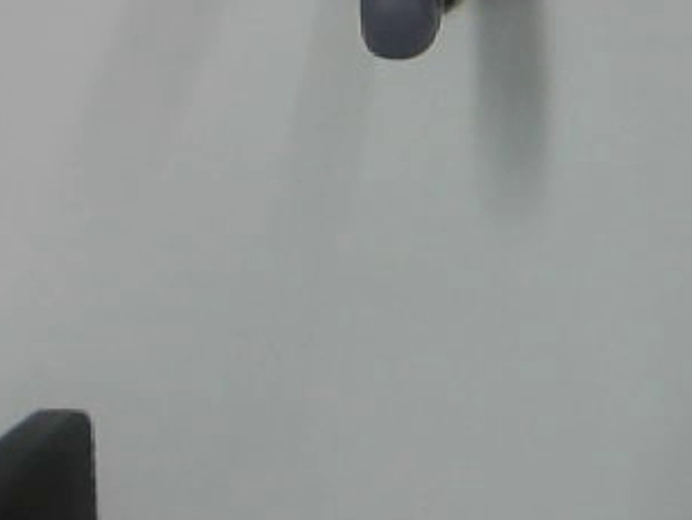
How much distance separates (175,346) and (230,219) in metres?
0.061

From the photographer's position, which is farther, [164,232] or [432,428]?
[164,232]

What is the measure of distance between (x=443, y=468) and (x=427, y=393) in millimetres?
30

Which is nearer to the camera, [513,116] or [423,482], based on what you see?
[423,482]

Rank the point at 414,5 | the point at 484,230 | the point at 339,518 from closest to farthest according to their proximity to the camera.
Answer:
the point at 414,5, the point at 339,518, the point at 484,230

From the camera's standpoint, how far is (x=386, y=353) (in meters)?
0.459

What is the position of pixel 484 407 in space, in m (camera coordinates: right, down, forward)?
(0.054, 0.057, 0.444)

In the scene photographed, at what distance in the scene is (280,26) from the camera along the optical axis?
21.37 inches

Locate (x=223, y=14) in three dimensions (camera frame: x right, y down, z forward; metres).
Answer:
(-0.059, -0.119, 0.550)

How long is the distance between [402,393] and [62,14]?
0.260 metres

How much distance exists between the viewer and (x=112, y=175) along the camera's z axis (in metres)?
0.513

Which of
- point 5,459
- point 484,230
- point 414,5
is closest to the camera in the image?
point 5,459

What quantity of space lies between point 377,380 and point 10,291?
0.532ft

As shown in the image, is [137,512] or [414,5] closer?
[414,5]

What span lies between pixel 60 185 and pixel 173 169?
5.0 cm

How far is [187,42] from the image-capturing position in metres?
0.544

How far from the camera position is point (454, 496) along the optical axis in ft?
1.412

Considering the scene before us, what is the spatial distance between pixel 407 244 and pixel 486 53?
107mm

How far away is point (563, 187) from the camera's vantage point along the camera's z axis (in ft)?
1.589

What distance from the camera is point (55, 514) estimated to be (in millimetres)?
109

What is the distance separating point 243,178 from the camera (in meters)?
0.505

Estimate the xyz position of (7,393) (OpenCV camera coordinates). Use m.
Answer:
(-0.135, 0.053, 0.470)

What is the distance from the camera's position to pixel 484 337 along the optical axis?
457 mm
